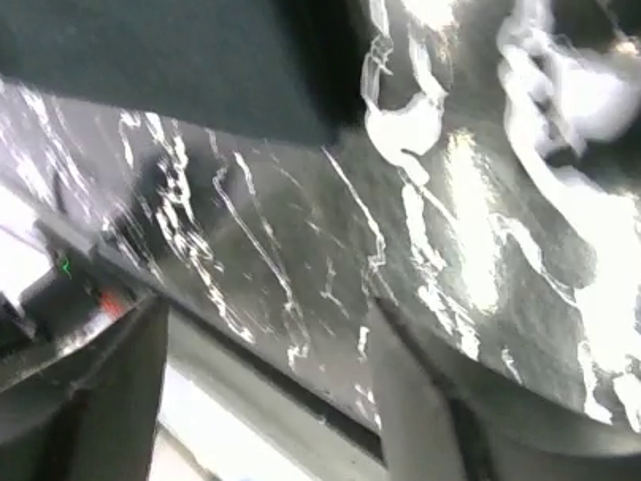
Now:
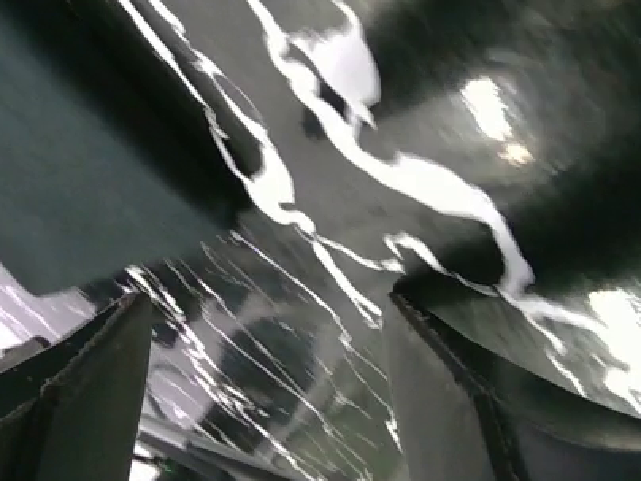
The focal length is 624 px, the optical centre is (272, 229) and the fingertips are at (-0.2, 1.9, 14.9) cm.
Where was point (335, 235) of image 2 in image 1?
[443, 197]
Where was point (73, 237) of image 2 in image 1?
[110, 61]
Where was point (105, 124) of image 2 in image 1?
[272, 11]
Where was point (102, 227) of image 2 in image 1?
[160, 71]
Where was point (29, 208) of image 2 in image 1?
[64, 12]
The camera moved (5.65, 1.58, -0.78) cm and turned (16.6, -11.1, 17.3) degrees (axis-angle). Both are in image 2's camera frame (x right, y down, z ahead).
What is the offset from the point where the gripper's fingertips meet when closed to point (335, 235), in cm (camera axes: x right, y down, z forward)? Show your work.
In image 1: (443, 197)
Lens distortion: small
With the camera's turn undone = (443, 197) rotated by (-16.6, 11.1, -17.3) degrees = (594, 308)
Shift in x = 594 - 335 = 259 px
Pixels from centre = 594 - 272 = 322 px
Depth = (focal length * move right - pixels from centre * move ahead) / shift = (624 * 5.65 - 322 * (-0.78)) / 259 = (3525.6 - (-251.16)) / 259 = 3776.76 / 259 = 14.6 cm
Right of the camera = (x - centre x) * depth / focal length = (335 - 272) * 14.6 / 624 = 1.5 cm
Down from the camera = (y - centre y) * depth / focal length = (235 - 229) * 14.6 / 624 = 0.1 cm
Offset = (right, down, depth) - fingertips = (1.5, 0.1, 14.6) - (-0.2, 1.9, 14.9) = (1.7, -1.8, -0.3) cm
If I closed now, would that point be between the fingertips? maybe
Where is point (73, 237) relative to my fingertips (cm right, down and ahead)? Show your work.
In image 1: (110, 61)
Lens distortion: small
With the camera's turn undone = (110, 61) rotated by (-16.6, 11.1, -17.3) degrees = (222, 281)
Shift in x = 222 - 73 = 149 px
Pixels from centre = 222 - 272 = -50 px
Depth = (focal length * move right - pixels from centre * move ahead) / shift = (624 * 5.65 - (-50) * (-0.78)) / 149 = (3525.6 - 39) / 149 = 3486.6 / 149 = 23.4 cm
Right of the camera = (x - centre x) * depth / focal length = (73 - 272) * 23.4 / 624 = -7.5 cm
Down from the camera = (y - centre y) * depth / focal length = (237 - 229) * 23.4 / 624 = 0.3 cm
Offset = (right, down, depth) - fingertips = (-7.5, 0.3, 23.4) - (-0.2, 1.9, 14.9) = (-7.3, -1.6, 8.5) cm
If I closed now, would that point be between the fingertips? no
